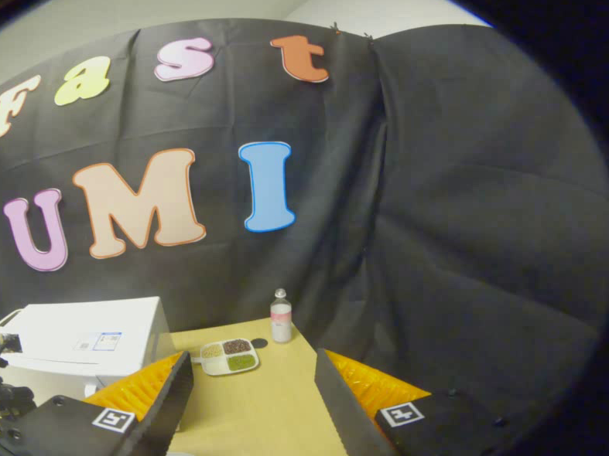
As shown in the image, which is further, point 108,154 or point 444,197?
point 444,197

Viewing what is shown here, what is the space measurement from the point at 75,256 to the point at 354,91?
3.792 feet

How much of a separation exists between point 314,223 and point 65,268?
851 mm

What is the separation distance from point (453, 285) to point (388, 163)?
1.685ft

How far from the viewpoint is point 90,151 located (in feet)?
1.605

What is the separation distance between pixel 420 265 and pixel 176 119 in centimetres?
89.7

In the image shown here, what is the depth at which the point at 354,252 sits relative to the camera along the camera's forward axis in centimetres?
88.6

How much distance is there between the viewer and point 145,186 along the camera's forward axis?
57.7cm

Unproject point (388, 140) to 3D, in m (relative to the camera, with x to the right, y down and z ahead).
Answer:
(0.328, -0.372, 0.839)

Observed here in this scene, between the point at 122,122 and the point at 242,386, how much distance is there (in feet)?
2.979

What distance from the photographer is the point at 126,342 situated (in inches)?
11.98

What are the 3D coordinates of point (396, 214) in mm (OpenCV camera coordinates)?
(322, -58, 816)

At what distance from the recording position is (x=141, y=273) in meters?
0.610

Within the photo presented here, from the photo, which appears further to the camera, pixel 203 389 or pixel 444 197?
pixel 444 197

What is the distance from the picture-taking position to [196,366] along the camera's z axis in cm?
53.0

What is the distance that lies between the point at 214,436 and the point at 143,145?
0.863 metres

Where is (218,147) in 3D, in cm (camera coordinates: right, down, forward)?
(-23.3, -27.1, 64.5)

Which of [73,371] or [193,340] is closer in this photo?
[73,371]

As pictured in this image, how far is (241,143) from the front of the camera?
671mm

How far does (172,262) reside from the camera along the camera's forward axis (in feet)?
2.123

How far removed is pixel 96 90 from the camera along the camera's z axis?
45.2cm
